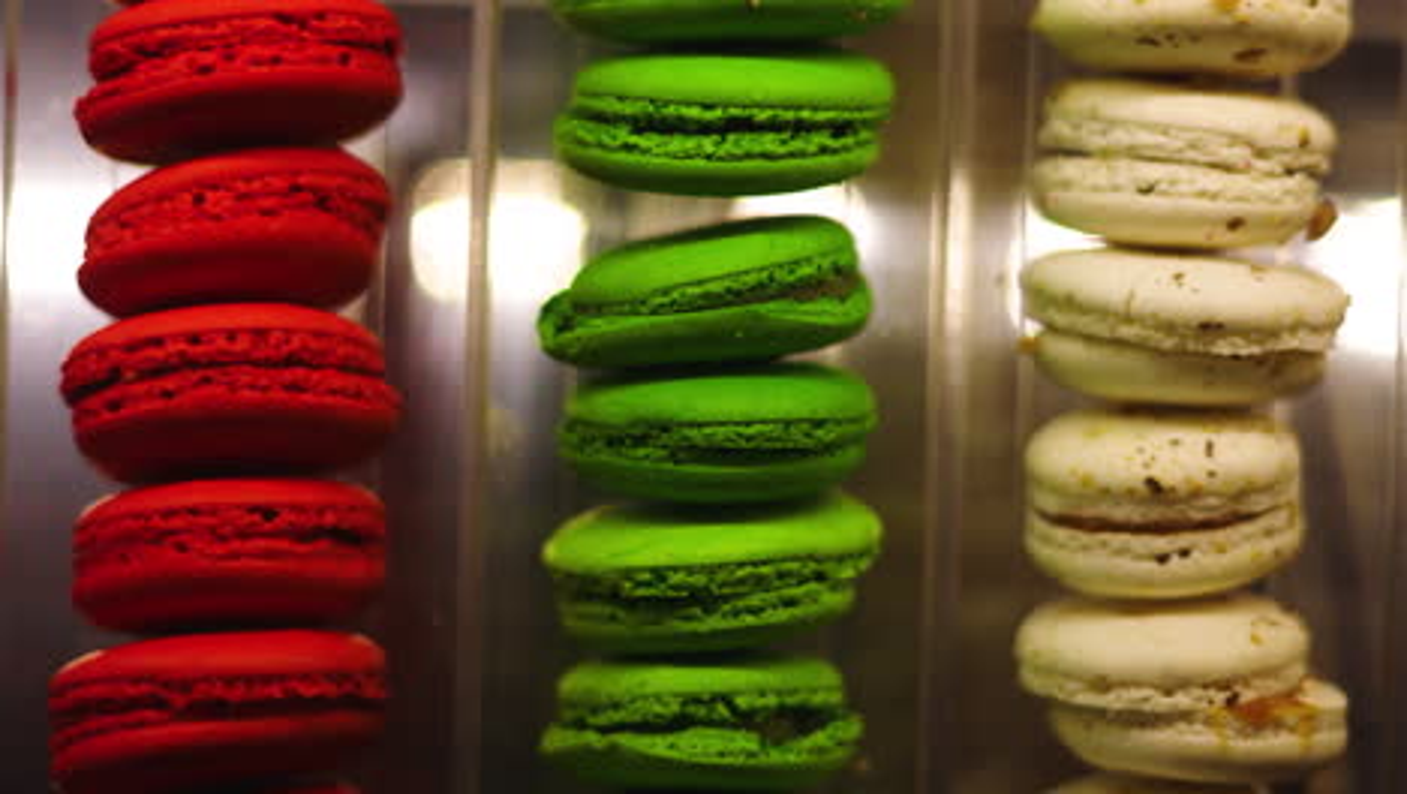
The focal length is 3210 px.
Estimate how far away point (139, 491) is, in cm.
43.7
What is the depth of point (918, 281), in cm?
49.4
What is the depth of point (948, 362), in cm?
49.5
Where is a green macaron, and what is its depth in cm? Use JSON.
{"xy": [726, 121], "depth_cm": 44.0}
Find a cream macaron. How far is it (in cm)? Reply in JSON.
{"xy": [1180, 326], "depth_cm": 44.3}
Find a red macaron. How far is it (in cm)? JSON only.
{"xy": [229, 392], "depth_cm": 42.8}
